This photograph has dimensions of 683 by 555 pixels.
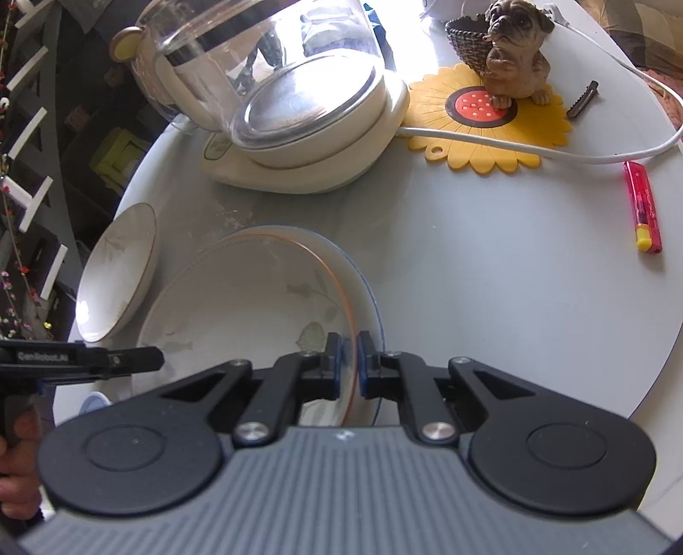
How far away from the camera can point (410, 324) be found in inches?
7.66

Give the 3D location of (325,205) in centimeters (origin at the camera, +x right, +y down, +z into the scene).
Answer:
(-1.8, -4.9, 26.1)

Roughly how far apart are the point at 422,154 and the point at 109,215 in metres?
2.169

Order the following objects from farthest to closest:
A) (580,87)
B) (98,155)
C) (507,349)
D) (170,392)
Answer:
(98,155) → (580,87) → (507,349) → (170,392)

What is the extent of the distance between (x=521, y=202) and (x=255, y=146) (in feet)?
0.706

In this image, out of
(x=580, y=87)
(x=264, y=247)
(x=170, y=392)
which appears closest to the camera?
(x=170, y=392)

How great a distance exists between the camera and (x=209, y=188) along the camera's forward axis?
34.5cm

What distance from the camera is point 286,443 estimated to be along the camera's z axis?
52 millimetres

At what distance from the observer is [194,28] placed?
0.443 feet

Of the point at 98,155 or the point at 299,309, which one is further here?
the point at 98,155

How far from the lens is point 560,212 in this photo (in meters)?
0.191

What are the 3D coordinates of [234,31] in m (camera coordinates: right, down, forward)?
(-0.066, -0.136, 0.140)

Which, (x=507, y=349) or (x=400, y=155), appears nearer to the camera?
(x=507, y=349)

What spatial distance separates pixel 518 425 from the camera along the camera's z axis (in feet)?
0.172

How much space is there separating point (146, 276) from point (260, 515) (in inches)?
11.94

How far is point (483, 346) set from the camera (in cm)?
17.4

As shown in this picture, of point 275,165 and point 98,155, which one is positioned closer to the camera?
point 275,165

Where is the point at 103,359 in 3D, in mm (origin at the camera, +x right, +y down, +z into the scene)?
(-183, 71, 179)

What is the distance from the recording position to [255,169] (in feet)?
0.883

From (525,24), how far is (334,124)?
18.3cm

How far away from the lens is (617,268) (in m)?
0.159

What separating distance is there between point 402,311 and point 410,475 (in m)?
0.158

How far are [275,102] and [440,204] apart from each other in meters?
0.167
